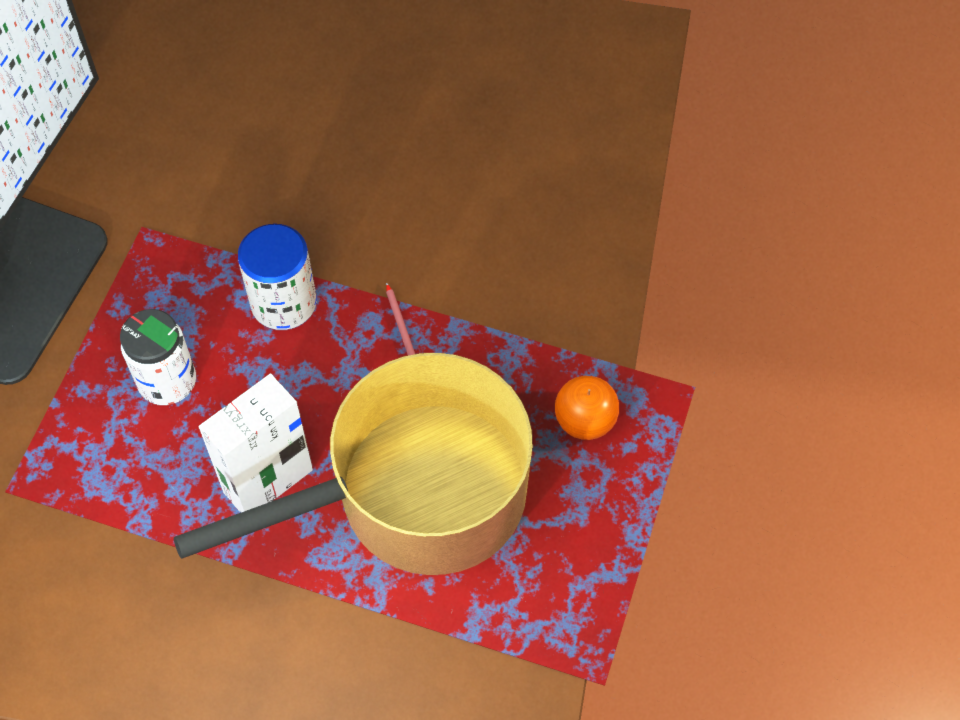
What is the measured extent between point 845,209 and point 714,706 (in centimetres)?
89.0

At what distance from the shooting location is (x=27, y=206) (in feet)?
5.959

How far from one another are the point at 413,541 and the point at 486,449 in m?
0.182

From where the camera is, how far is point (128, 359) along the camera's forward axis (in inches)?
64.18

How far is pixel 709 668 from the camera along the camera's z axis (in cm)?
227.3

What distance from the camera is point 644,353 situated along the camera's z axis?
2515 millimetres

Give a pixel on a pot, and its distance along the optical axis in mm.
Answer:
(415,468), 1665 mm

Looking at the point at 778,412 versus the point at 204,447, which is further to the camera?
the point at 778,412

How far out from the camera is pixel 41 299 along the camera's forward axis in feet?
5.768

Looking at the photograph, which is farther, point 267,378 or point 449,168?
point 449,168

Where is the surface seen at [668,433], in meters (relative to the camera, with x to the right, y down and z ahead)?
(0.202, 0.079, 1.687)

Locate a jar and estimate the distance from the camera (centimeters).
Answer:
(157,356), 161.2 centimeters

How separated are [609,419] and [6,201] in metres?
0.694

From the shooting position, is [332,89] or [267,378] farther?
[332,89]

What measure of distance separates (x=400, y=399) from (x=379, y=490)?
0.099 m

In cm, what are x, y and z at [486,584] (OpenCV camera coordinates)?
(0.7, 22.9, 160.8)

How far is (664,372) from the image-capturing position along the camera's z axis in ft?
8.198

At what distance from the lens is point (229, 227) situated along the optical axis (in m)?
1.814

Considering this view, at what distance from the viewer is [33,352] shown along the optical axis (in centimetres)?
172.7
